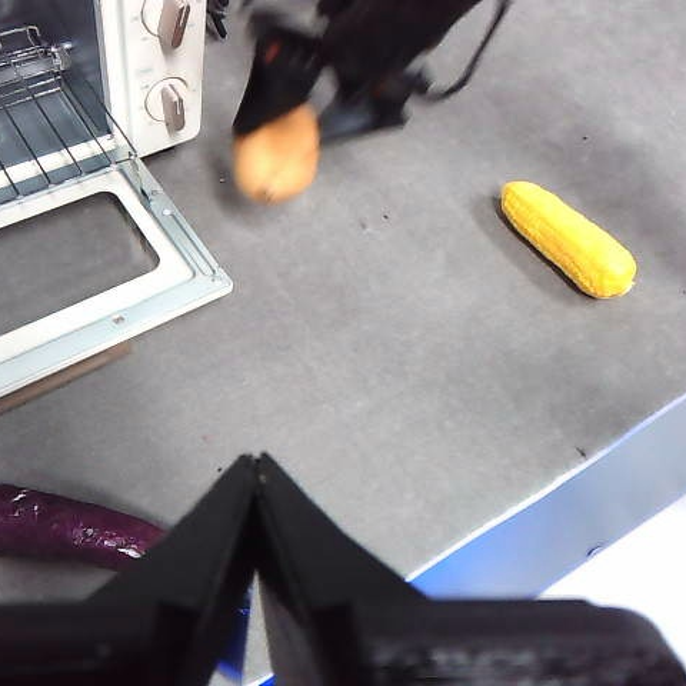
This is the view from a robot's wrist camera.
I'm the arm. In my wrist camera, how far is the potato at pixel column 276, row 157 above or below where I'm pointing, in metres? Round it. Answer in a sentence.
In gripper coordinates, the vertical delta from the gripper's pointing axis to the potato at pixel column 276, row 157 is 0.03 m up.
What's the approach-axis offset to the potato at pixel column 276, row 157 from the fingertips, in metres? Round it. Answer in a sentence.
Along the gripper's pointing direction, the potato at pixel column 276, row 157 lies ahead of the fingertips by 0.42 m.
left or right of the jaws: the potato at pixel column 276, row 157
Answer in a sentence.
To center on the potato at pixel column 276, row 157, the arm must translate right.
